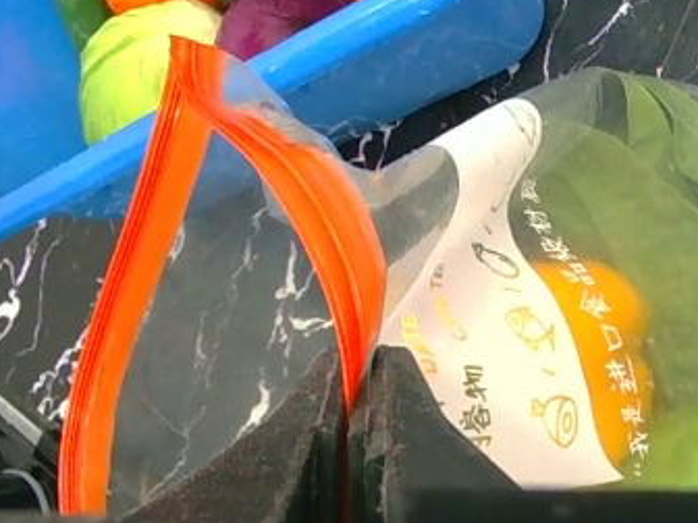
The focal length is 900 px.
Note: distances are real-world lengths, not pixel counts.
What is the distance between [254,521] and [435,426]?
0.110 ft

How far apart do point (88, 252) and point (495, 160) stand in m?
0.423

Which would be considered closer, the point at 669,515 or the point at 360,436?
the point at 669,515

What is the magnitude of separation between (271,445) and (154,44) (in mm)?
360

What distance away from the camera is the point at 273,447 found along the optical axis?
0.338 ft

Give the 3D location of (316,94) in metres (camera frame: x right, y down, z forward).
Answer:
(-0.012, -0.067, 0.362)

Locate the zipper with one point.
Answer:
(242, 148)

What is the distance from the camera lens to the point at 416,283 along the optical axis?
0.532 ft

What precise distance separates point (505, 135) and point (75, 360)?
419mm

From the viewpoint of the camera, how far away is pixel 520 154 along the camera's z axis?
0.187m

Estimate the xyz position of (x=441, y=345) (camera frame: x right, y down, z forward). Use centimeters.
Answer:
(1.7, 1.5, 16.5)

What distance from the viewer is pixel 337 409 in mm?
131

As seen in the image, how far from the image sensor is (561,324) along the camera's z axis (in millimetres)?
188

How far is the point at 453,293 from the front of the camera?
16.9 cm

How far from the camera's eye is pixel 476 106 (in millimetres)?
421

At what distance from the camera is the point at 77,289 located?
22.04 inches

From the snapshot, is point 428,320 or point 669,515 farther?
point 428,320

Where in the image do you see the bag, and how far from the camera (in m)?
[482,200], 0.177 m
